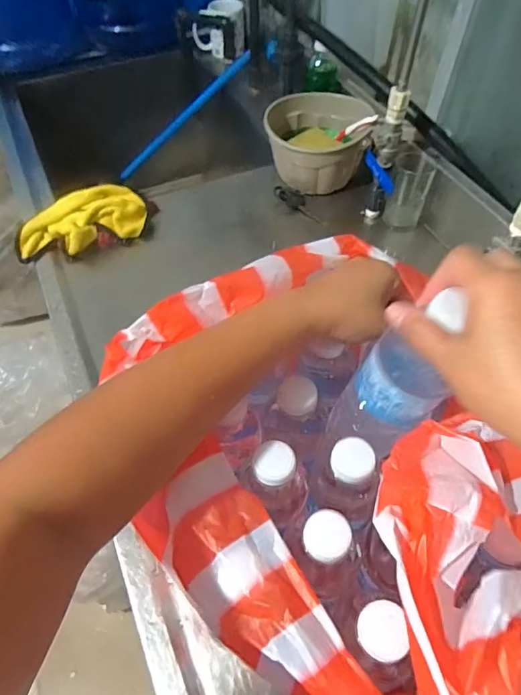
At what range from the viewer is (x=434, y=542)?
0.241 m

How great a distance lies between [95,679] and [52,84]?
1389mm

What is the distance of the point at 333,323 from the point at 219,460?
0.127m

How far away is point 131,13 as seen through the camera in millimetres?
1101

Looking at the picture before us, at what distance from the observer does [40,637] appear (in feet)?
0.749

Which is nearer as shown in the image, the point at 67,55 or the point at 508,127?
the point at 508,127

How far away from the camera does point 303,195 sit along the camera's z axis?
82.4 centimetres

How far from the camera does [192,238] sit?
0.802 metres

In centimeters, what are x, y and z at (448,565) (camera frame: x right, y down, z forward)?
(9.4, 10.9, 23.9)

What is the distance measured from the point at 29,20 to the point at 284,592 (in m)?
1.235

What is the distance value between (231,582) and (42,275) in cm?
58.9

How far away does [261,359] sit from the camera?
0.322 metres

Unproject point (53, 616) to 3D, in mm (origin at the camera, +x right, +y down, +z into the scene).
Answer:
(-103, 134, 238)

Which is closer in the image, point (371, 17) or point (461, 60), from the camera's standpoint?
point (461, 60)

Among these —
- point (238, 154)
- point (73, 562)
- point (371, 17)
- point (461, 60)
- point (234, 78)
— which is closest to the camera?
point (73, 562)

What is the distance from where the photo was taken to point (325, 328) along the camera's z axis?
0.343 meters

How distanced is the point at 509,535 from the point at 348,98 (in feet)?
2.531

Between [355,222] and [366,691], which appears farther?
[355,222]

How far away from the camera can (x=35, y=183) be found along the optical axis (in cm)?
86.1

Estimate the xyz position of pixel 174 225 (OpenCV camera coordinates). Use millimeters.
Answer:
(-145, -205, 805)

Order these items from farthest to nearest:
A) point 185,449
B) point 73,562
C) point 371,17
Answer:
1. point 371,17
2. point 185,449
3. point 73,562

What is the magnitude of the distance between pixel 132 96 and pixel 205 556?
4.084ft

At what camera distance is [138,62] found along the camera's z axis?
1.176 meters
